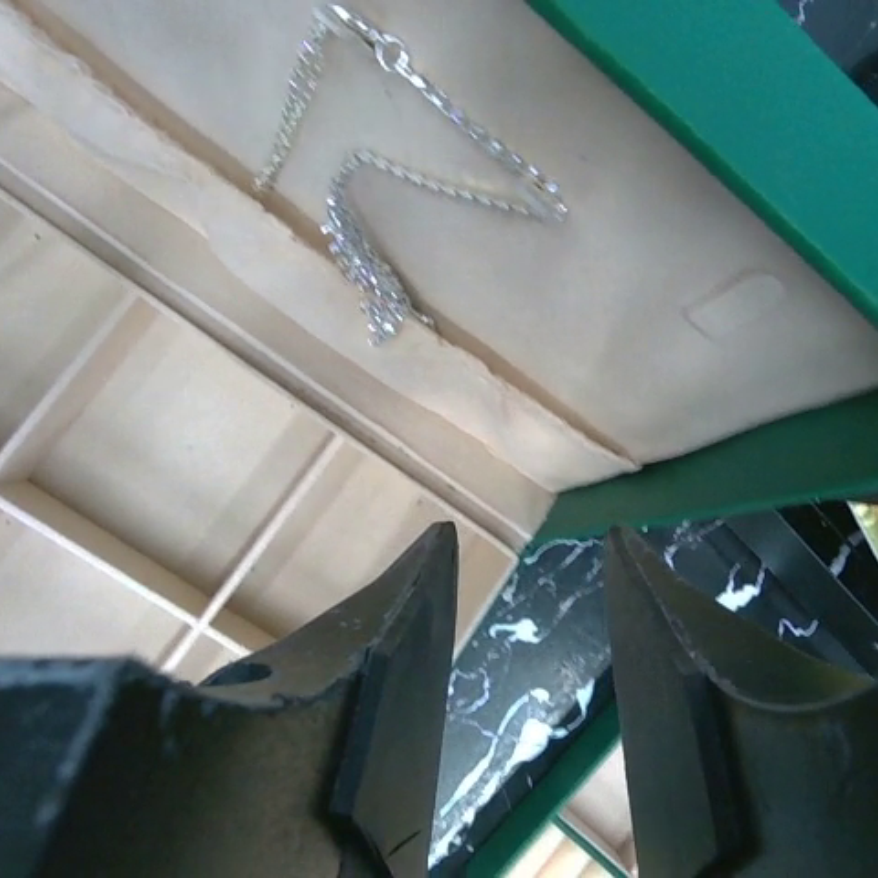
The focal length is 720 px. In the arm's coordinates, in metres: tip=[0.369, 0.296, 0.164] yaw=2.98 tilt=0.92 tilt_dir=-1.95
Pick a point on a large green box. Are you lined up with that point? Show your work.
Large green box: at (816, 163)
Spot straight below the gripper: (457, 510)
Gap right in the picture ≈ 0.020 m
Gap up in the picture ≈ 0.053 m
Picture right, in the arm's axes = (cos(yaw), sin(yaw)) = (cos(2.98), sin(2.98)) = (-0.987, 0.161)
Picture up, in the arm's axes = (-sin(yaw), cos(yaw)) = (-0.161, -0.987)
Move = gap right × picture right + gap up × picture up = 0.020 × (-0.987, 0.161) + 0.053 × (-0.161, -0.987) = (-0.028, -0.049) m
Target = tip + move = (0.369, 0.296) + (-0.028, -0.049) = (0.341, 0.247) m
Length of the move = √((-0.028)² + (-0.049)²) = 0.056 m
Lined up (within 0.02 m)? 0.056 ≥ 0.02, so no
